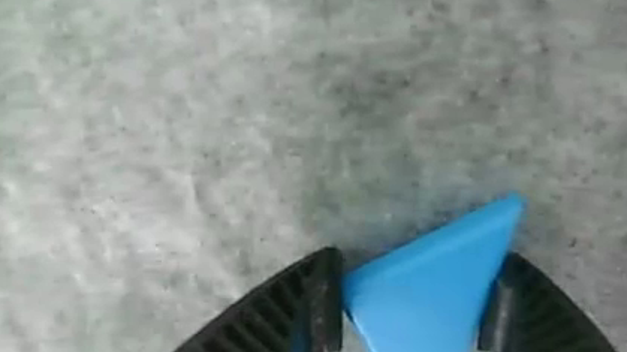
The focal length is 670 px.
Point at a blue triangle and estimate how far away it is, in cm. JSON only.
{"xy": [436, 285], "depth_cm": 11.5}
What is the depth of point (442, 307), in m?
0.117
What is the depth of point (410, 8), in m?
0.100
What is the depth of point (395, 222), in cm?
11.5
